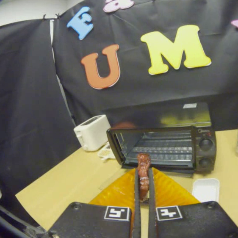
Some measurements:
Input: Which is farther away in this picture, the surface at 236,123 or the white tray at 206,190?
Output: the surface at 236,123
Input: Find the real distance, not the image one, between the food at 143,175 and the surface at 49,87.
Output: 106.9 cm
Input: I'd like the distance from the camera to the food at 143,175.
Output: 12.1 cm
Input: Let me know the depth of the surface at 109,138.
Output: 49.4 cm
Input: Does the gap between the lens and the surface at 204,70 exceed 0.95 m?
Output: nope
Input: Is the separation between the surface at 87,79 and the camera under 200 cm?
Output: yep
